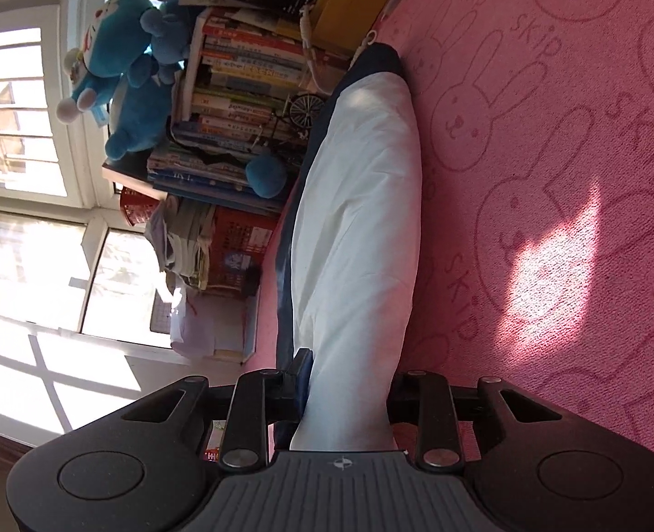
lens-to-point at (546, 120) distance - 136 mm
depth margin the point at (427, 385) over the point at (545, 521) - 51 mm
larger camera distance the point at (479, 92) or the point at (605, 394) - the point at (479, 92)
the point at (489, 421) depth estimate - 70 mm
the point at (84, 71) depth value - 411 mm
